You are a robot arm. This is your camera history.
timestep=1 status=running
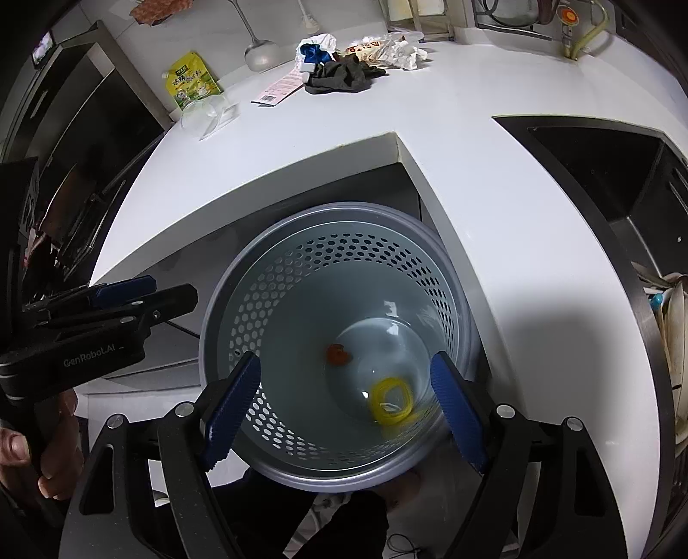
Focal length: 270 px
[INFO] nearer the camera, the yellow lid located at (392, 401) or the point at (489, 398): The point at (489, 398).
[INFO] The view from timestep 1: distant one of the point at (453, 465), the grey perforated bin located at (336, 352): The point at (453, 465).
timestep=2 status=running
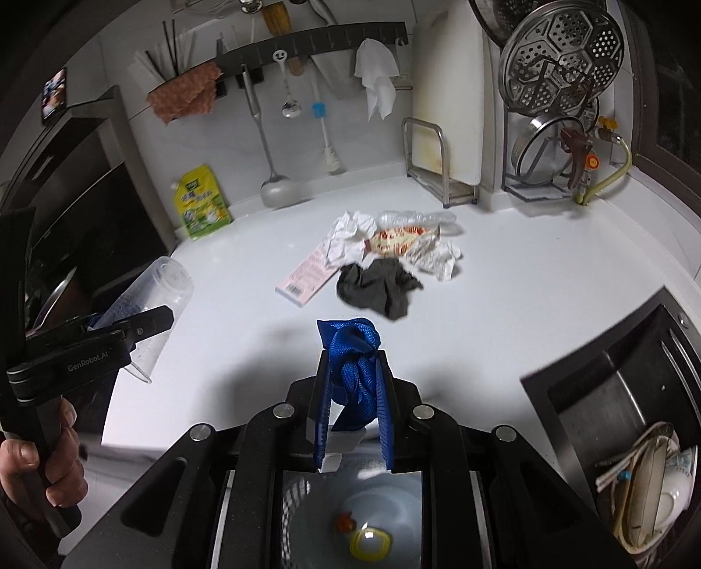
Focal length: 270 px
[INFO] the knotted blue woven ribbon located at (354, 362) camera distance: 12 centimetres.
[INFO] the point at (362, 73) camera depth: 42 centimetres.
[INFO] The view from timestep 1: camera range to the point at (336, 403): 41 centimetres.
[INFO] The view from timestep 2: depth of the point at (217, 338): 35 centimetres.
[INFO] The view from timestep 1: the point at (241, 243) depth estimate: 31 centimetres.
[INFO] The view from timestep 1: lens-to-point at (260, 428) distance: 23 centimetres.
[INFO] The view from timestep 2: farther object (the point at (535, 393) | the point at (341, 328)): The point at (535, 393).
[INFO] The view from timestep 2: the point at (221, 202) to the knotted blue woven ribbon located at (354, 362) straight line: 65 centimetres.
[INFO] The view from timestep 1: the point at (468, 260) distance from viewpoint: 13 centimetres.
